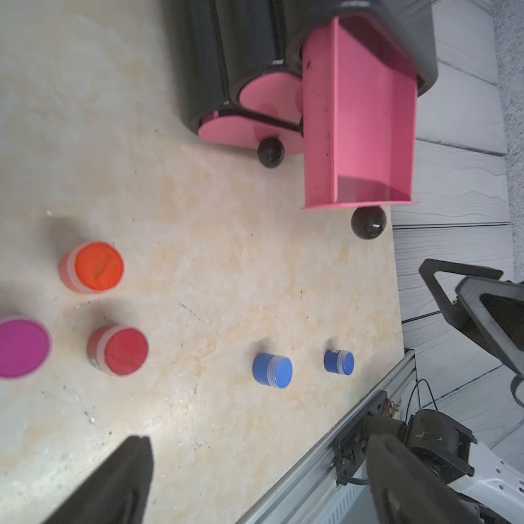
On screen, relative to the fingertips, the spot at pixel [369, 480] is lower.
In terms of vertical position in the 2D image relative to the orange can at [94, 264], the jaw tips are further down.
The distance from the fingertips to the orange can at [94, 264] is 15.0 cm.
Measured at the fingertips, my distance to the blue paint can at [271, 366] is 23.1 cm.
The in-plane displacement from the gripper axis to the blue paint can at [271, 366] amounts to 2.5 cm right and 14.0 cm down.
